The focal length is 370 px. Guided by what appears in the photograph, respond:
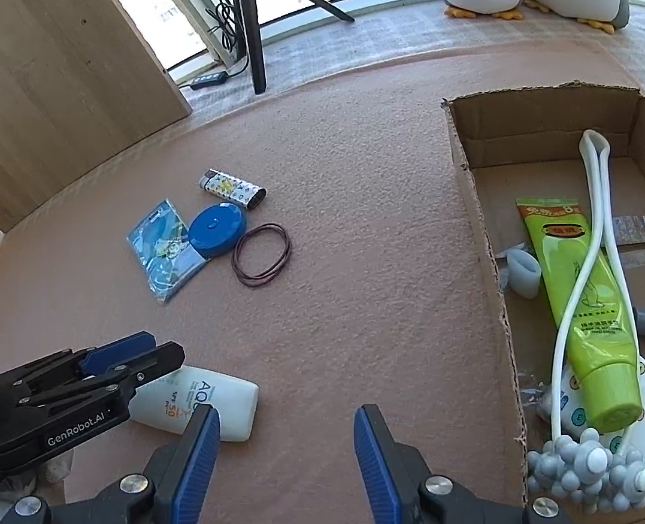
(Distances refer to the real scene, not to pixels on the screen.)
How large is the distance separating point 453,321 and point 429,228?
2.67 inches

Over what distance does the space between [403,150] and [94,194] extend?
43.2 cm

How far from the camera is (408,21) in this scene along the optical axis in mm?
417

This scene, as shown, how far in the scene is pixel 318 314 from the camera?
237 mm

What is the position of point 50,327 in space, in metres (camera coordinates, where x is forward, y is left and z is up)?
(0.346, 0.320, -0.067)

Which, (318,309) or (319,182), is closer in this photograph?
(318,309)

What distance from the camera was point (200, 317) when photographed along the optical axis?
26.9 cm

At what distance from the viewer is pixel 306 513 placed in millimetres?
172

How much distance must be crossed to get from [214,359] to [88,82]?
1.453 ft

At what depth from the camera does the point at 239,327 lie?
0.252 meters

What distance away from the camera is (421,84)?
327 millimetres

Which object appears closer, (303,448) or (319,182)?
(303,448)

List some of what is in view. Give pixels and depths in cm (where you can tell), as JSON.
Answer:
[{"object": "cardboard box", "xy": [493, 287]}, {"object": "green tube", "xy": [583, 310], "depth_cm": 14.2}]

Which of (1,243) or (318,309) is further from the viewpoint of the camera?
(1,243)

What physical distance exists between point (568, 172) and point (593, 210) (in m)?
0.061

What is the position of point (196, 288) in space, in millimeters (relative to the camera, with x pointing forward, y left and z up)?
(286, 101, -20)

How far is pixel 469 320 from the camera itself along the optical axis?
202 mm

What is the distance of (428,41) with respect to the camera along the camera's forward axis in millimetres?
375
